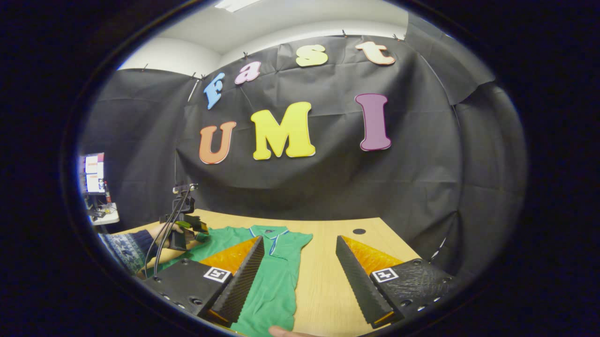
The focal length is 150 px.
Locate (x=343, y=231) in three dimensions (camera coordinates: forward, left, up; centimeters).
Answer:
(54.2, -16.7, -27.1)

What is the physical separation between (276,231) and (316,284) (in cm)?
33.4

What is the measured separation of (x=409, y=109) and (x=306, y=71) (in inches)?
23.30

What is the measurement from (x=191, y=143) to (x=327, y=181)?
1.002m

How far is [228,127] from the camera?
0.810m

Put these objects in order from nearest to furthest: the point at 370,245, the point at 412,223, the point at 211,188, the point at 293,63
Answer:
the point at 370,245 → the point at 412,223 → the point at 293,63 → the point at 211,188

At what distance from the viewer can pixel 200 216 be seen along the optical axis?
2.309 feet

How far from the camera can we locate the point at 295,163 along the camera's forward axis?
2.298 ft

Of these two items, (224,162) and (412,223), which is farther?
(224,162)

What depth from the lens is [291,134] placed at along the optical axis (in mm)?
701

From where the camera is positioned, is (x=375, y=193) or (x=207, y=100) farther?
(x=207, y=100)

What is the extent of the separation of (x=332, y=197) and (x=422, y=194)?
43.3cm

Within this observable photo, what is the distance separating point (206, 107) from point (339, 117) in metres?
0.973

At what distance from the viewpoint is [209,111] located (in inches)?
33.98

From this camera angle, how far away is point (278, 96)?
718mm

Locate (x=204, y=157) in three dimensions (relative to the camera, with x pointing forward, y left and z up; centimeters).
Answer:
(84.5, 64.8, 11.7)

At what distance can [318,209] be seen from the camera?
704mm

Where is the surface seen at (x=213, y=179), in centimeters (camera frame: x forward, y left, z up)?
(82.2, 55.2, -5.0)

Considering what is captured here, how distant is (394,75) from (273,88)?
67.9 centimetres

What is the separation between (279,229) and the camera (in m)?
0.595

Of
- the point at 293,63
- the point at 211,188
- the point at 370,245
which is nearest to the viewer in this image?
the point at 370,245

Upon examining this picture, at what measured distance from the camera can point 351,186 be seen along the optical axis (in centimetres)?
64.9

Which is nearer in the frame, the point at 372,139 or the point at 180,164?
the point at 372,139
